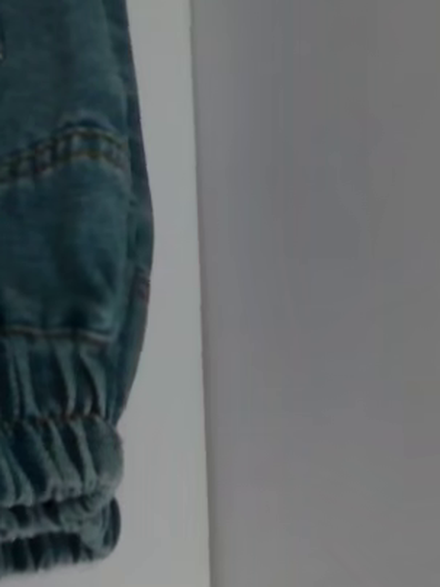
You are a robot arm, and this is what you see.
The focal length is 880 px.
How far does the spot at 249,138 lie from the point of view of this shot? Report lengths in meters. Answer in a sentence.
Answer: The spot at 249,138 sits 0.383 metres from the camera.
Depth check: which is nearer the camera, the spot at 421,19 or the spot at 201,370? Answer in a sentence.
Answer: Comparing the spot at 421,19 with the spot at 201,370, the nearer to the camera is the spot at 421,19.
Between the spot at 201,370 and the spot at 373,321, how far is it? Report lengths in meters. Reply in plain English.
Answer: Straight-line distance, the spot at 373,321 to the spot at 201,370: 0.088 metres.
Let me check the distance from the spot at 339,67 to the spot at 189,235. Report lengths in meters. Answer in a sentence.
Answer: Measured point to point, the spot at 339,67 and the spot at 189,235 are 0.096 metres apart.
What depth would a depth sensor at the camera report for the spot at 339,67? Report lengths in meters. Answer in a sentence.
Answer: The camera depth at the spot at 339,67 is 0.353 metres.
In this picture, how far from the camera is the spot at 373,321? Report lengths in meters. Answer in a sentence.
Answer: Along the camera's viewing axis, the spot at 373,321 is 0.325 metres out.
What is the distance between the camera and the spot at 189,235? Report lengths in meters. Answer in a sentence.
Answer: The estimated depth of the spot at 189,235 from the camera is 0.384 metres.
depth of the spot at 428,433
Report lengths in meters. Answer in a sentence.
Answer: The spot at 428,433 has a depth from the camera of 0.305 metres.
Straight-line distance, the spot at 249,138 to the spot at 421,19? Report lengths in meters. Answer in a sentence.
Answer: distance from the spot at 249,138 to the spot at 421,19 is roughly 0.091 metres
